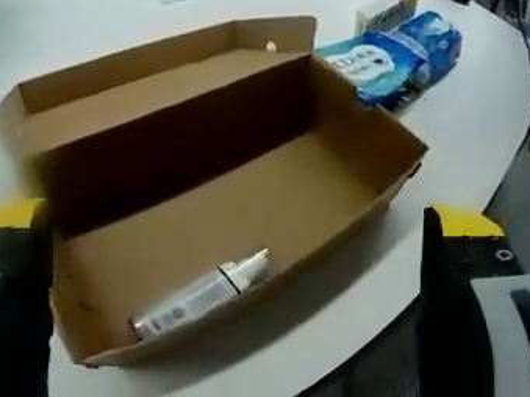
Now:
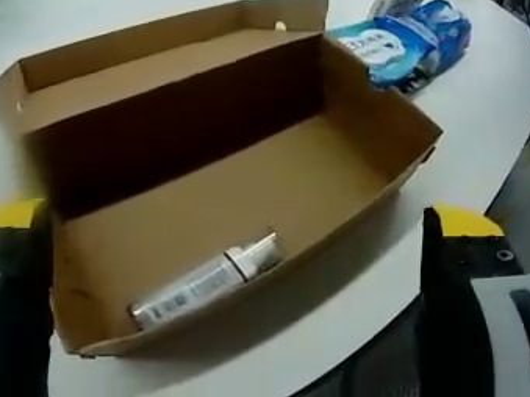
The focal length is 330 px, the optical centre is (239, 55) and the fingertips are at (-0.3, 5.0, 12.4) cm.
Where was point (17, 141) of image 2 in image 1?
[19, 163]
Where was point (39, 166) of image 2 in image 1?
[41, 186]
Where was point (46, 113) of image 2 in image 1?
[46, 138]
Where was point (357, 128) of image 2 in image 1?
[346, 145]
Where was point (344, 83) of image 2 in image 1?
[333, 102]
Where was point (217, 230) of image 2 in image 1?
[213, 246]
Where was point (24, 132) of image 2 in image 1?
[25, 155]
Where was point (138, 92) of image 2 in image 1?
[136, 117]
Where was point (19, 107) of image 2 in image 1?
[20, 131]
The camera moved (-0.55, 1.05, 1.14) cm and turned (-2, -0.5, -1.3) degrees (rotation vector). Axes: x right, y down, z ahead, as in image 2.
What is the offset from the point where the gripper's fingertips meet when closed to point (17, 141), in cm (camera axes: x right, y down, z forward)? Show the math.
Match in image 1: (19, 163)
Lens distortion: too large to triangulate
Estimated depth ≈ 19.2 cm
Right of the camera ≈ -15.8 cm
Down from the camera ≈ 6.1 cm
Offset = (right, down, depth) - fingertips = (-15.8, 6.1, 19.2) - (-0.3, 5.0, 12.4) = (-15.5, 1.1, 6.8) cm
Between the fingers? no
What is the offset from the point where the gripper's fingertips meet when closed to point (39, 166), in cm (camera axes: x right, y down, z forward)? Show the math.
Match in image 1: (41, 186)
Lens distortion: too large to triangulate
Estimated depth ≈ 20.9 cm
Right of the camera ≈ -15.2 cm
Down from the camera ≈ 8.5 cm
Offset = (right, down, depth) - fingertips = (-15.2, 8.5, 20.9) - (-0.3, 5.0, 12.4) = (-14.9, 3.5, 8.5) cm
Between the fingers? no
